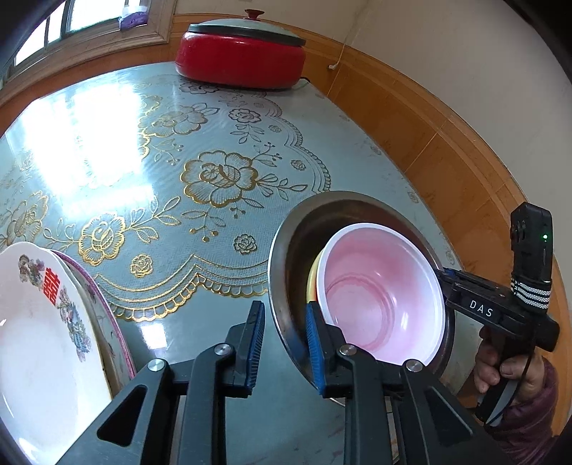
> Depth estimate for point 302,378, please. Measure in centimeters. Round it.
15 cm
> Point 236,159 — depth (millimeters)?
251 mm
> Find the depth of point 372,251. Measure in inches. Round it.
7 in
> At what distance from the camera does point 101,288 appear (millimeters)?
133 mm
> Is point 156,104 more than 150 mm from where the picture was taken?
yes
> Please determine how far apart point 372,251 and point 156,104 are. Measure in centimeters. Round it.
41 cm
